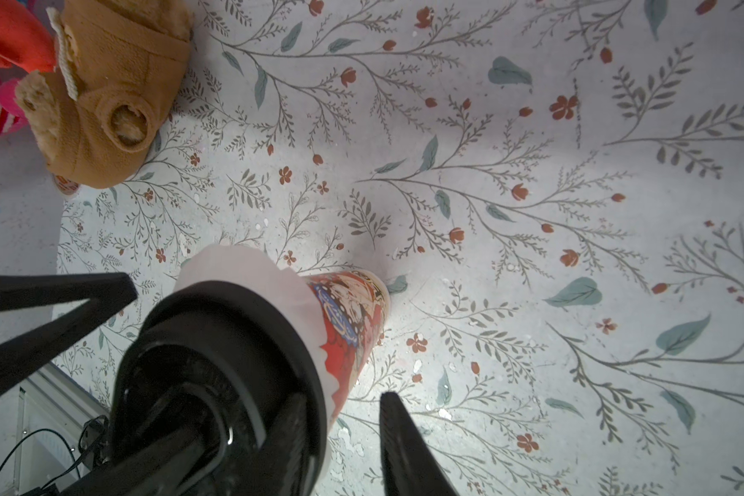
**Question:** teleop check: sideways distance from claw to the brown plush? Answer in a sentence.
**Answer:** Measured left/right from the fingertips, the brown plush sits 20.8 centimetres left.

**Question:** on the wrist cam picture how far up or down is the brown plush from where the fingers aim
Answer in a sentence.
**Answer:** In the wrist camera image, the vertical offset of the brown plush from the gripper's pointing line is 12.7 centimetres up.

**Question:** How far does the TCP still need to travel forward to reach the level of the brown plush? Answer in a sentence.
**Answer:** The approach depth from the fingertips to the brown plush is about 25.3 centimetres.

